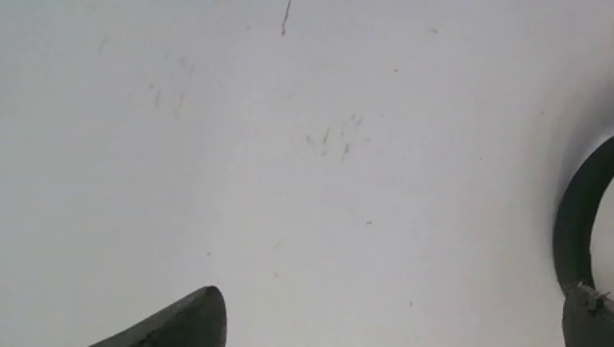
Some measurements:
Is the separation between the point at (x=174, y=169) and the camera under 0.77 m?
Yes
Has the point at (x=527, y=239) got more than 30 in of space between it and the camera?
No
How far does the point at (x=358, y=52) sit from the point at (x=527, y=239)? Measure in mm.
Approximately 155 mm
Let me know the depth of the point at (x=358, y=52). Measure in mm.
Approximately 334 mm
